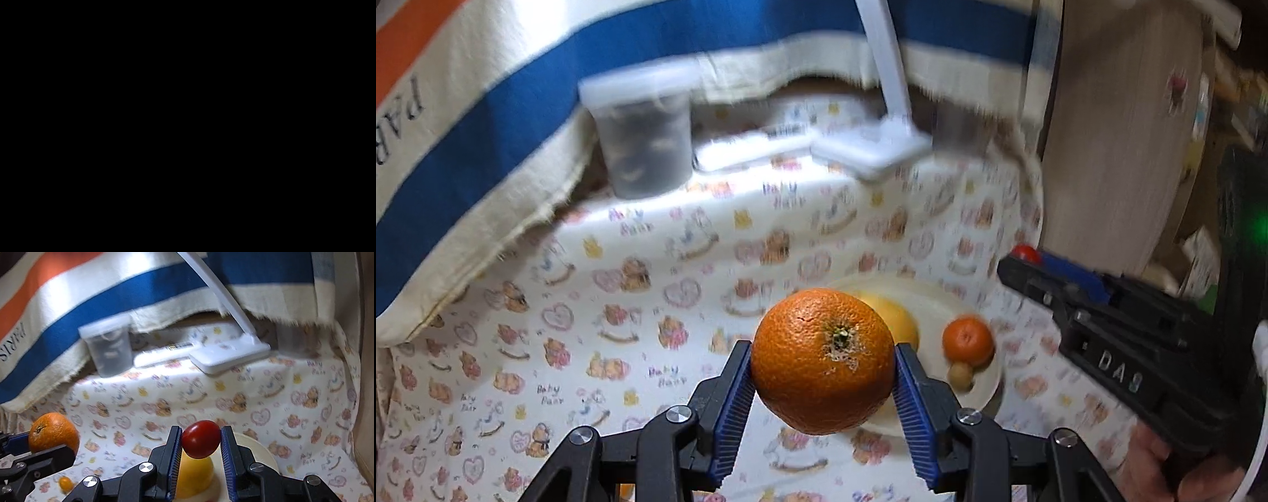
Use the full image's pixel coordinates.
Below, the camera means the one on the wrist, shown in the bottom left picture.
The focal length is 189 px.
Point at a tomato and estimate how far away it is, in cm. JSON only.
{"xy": [201, 438], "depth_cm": 11.2}
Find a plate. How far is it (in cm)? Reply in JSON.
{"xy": [260, 452], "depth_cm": 28.3}
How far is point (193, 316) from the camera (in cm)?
38.8
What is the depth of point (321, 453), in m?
0.29
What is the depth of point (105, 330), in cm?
28.5
